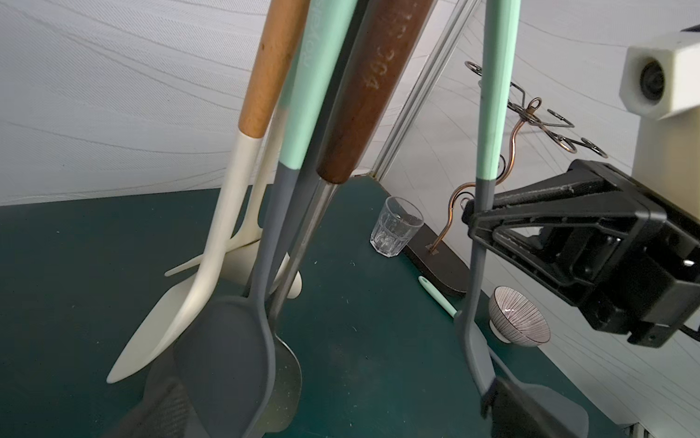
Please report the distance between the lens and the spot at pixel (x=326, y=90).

117 mm.

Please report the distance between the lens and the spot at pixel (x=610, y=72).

542 mm.

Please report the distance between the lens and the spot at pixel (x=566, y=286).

181 mm.

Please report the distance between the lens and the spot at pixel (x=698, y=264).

151 mm.

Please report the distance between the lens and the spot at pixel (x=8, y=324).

289 mm.

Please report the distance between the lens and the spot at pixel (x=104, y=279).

359 mm.

